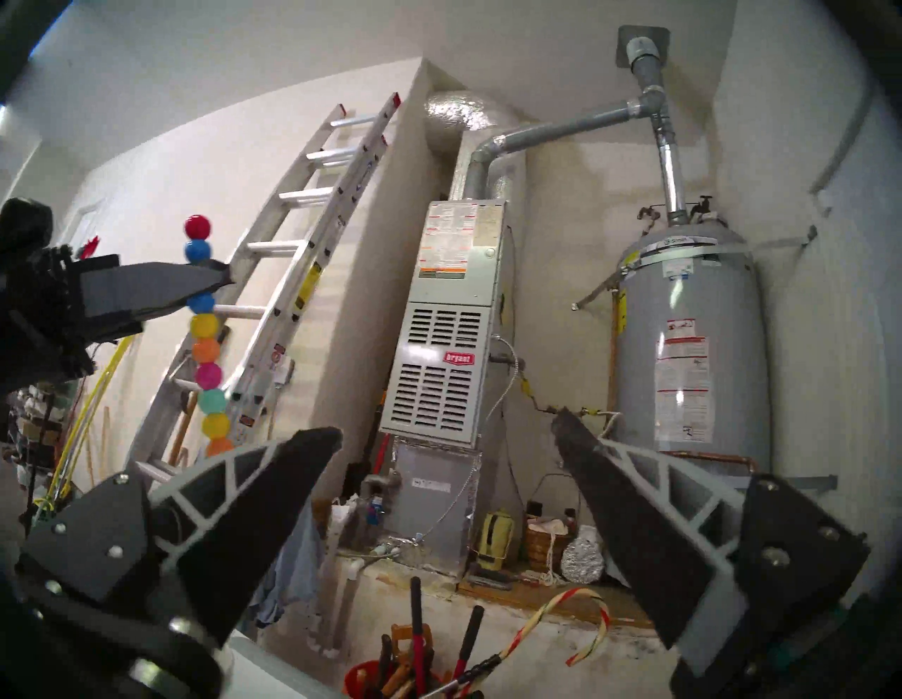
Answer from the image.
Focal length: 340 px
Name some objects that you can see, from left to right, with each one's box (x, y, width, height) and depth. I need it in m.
- aluminum ladder: [126, 93, 275, 392]; 1.016 m
- blue cloth: [249, 500, 74, 128]; 0.859 m
- metal vent pipe: [463, 36, 225, 189]; 1.489 m
- wicker basket: [524, 526, 51, 48]; 1.241 m
- silver foil ball: [561, 538, 44, 46]; 1.205 m
- gray water heater: [614, 220, 156, 254]; 1.151 m

